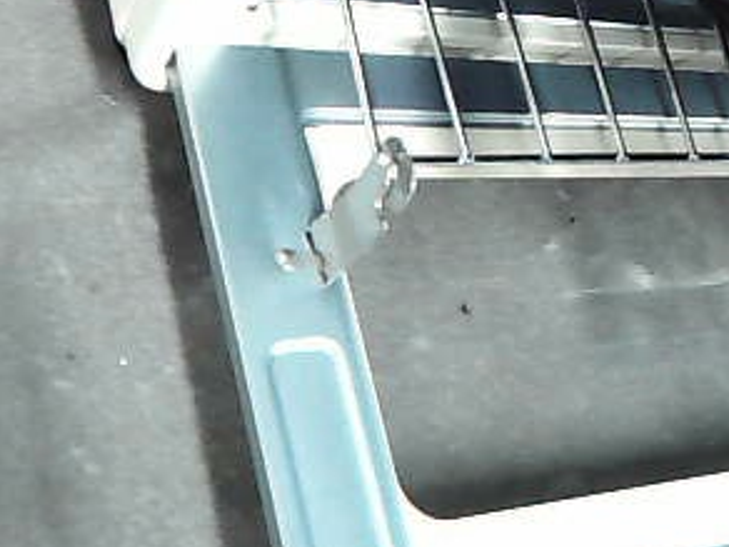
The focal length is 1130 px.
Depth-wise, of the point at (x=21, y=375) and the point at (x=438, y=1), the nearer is the point at (x=21, y=375).
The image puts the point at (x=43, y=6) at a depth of 12.5 inches.
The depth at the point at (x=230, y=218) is 10.6 inches.
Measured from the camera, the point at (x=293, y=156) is 11.2 inches away.
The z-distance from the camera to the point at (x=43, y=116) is 11.9 inches.
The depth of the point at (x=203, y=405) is 11.4 inches.
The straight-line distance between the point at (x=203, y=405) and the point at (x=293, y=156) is 2.7 inches.
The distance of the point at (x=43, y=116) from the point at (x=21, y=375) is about 2.9 inches.
